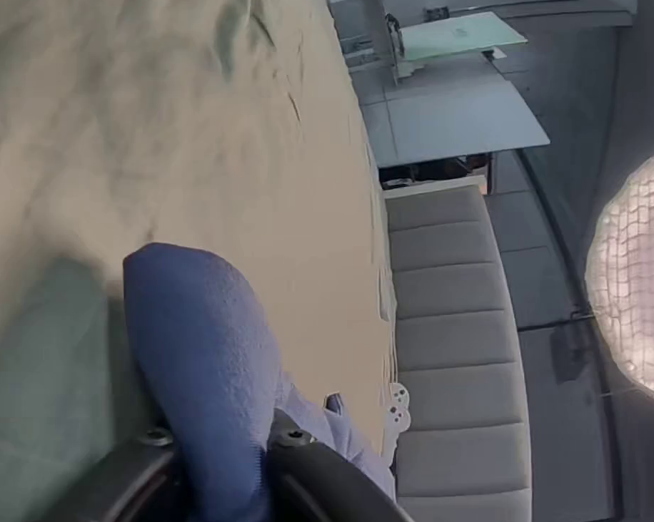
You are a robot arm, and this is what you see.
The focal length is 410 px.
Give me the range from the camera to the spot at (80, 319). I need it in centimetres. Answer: 9.9 cm
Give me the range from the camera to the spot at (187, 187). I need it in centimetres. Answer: 16.9 cm
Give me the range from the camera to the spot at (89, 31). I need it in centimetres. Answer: 10.8 cm
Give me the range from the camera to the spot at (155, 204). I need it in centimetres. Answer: 14.3 cm
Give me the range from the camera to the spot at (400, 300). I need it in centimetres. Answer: 116.6 cm
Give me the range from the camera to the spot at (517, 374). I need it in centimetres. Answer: 96.2 cm
